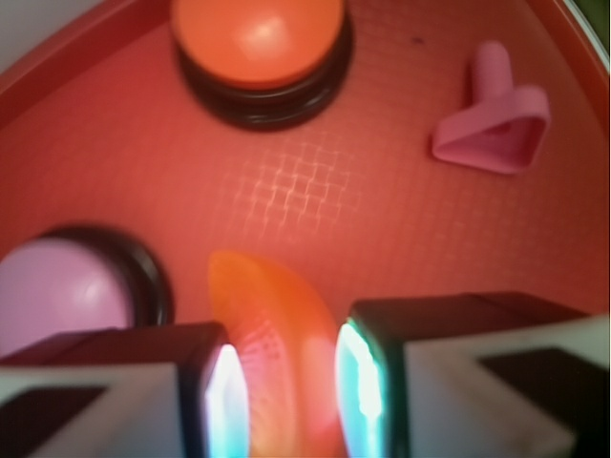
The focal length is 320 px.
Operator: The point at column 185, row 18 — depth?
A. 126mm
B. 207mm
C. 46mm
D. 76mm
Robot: A
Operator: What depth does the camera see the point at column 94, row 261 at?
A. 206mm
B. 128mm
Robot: B
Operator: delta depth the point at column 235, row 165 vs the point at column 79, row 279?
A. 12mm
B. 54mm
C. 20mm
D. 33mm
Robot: D
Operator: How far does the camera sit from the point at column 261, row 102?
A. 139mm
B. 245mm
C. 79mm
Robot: A
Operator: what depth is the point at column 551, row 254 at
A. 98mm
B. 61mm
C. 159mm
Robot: C
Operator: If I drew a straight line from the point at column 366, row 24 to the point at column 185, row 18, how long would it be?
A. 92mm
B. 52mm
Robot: A
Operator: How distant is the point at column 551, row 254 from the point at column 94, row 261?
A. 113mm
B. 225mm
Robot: B
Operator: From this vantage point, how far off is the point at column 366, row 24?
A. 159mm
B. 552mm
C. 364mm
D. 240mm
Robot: A
